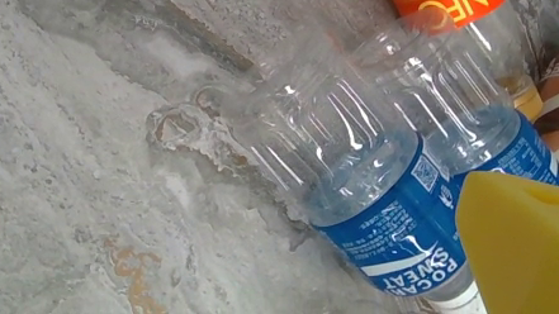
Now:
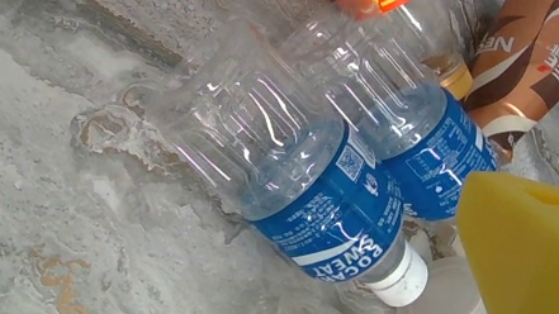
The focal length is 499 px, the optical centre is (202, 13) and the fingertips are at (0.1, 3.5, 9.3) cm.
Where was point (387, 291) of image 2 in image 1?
[456, 312]
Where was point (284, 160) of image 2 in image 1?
[358, 166]
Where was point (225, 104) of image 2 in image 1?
[304, 107]
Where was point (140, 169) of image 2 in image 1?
[210, 169]
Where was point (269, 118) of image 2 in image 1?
[347, 122]
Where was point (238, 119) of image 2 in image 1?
[316, 122]
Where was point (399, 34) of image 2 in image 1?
[469, 52]
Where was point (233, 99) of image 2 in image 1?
[310, 103]
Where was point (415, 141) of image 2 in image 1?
[485, 158]
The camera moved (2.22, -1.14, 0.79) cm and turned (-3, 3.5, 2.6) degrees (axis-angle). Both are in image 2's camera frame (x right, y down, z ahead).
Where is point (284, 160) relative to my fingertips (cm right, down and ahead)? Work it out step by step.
Same point in image 1: (358, 166)
Lens distortion: small
Corrected for the turn = (358, 166) rotated by (3, -3.5, -2.6) degrees = (329, 129)
Parallax in x = 329 − 284 = 45 px
Pixels from centre = 329 − 202 = 127 px
Depth = (focal length × move right − pixels from centre × move ahead) / parallax = (499 × 2.22 − 127 × 0.79) / 45 = (1107.78 − 100.33) / 45 = 1007.45 / 45 = 22.4 cm
Right of the camera = (x − centre x) × depth / focal length = (284 − 202) × 22.4 / 499 = 3.7 cm
Down from the camera = (y − centre y) × depth / focal length = (160 − 13) × 22.4 / 499 = 6.6 cm
Offset = (right, down, depth) − fingertips = (3.7, 6.6, 22.4) − (0.1, 3.5, 9.3) = (3.6, 3.1, 13.1) cm
Would the fingertips close on that exact spot? no
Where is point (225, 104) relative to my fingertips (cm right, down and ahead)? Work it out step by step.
Same point in image 1: (304, 107)
Lens distortion: small
Corrected for the turn = (304, 107) rotated by (3, -3.5, -2.6) degrees = (275, 75)
Parallax in x = 275 − 225 = 50 px
Pixels from centre = 275 − 202 = 73 px
Depth = (focal length × move right − pixels from centre × move ahead) / parallax = (499 × 2.22 − 73 × 0.79) / 50 = (1107.78 − 57.67) / 50 = 1050.11 / 50 = 21.0 cm
Right of the camera = (x − centre x) × depth / focal length = (225 − 202) × 21.0 / 499 = 1.0 cm
Down from the camera = (y − centre y) × depth / focal length = (104 − 13) × 21.0 / 499 = 3.8 cm
Offset = (right, down, depth) − fingertips = (1.0, 3.8, 21.0) − (0.1, 3.5, 9.3) = (0.9, 0.3, 11.7) cm
Would the fingertips close on that exact spot? no
